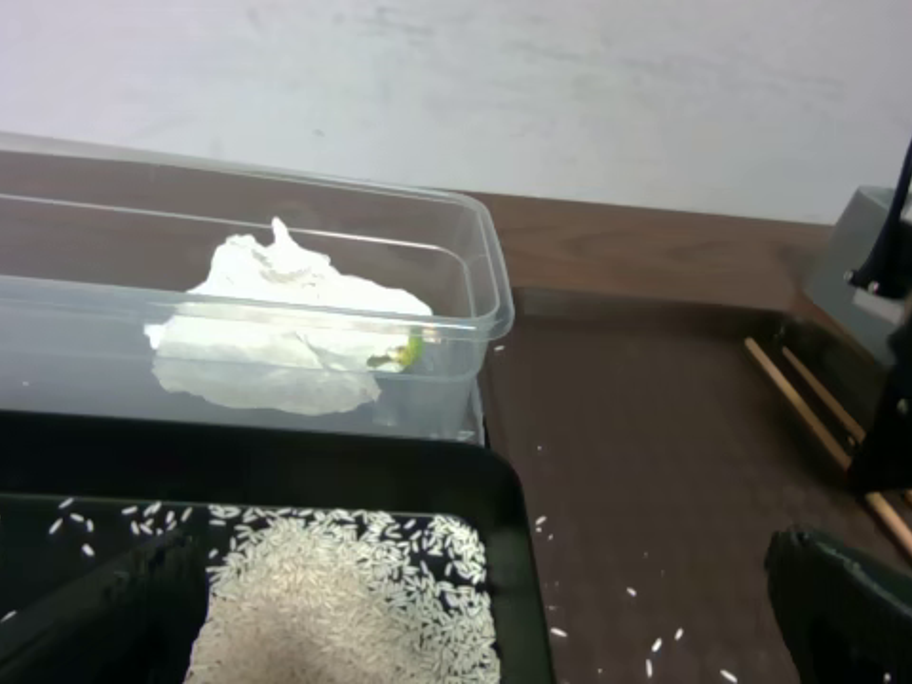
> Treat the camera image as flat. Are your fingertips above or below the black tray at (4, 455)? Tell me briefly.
The fingertips appear below the black tray at (4, 455) in the camera image.
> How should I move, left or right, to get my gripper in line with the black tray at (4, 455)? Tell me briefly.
Left, as far as I can tell.
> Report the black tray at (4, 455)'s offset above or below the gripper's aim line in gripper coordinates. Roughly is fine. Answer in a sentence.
It's 8 cm down.
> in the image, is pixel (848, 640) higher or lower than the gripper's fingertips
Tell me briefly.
Pixel (848, 640) is lower in the image.
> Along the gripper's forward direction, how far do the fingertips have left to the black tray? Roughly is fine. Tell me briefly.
13 cm or so.
